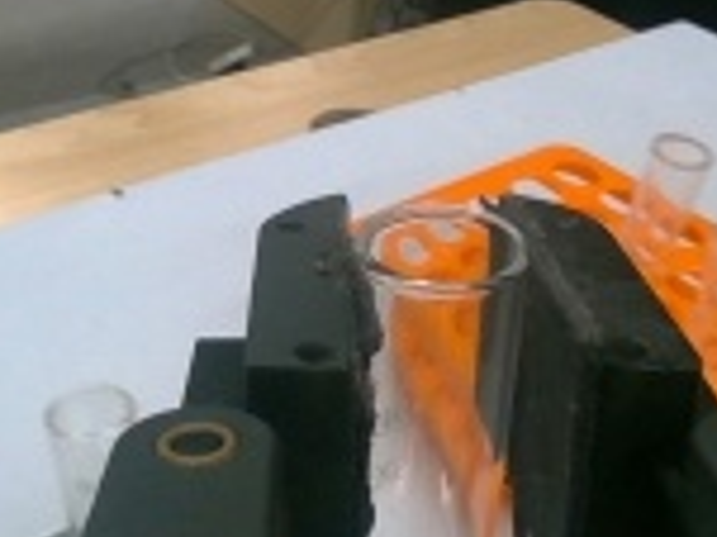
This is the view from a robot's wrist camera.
Q: Estimate depth: the surface at [173, 525].
A: 6.3 cm.
Q: Camera distance of the surface at [567, 21]?
A: 68.4 cm.
Q: Compare the depth of the surface at [315, 187] and the surface at [282, 401]. Which is farther?
A: The surface at [315, 187].
Q: Camera-to-surface at [163, 468] range?
A: 6.9 cm.
Q: Where along the depth axis is the surface at [68, 11], counting from the camera?
A: 214.5 cm.
Q: what depth is the surface at [168, 491] at
A: 6.7 cm.
Q: Distance between the surface at [315, 187] and the surface at [282, 401] please
A: 37.4 cm.
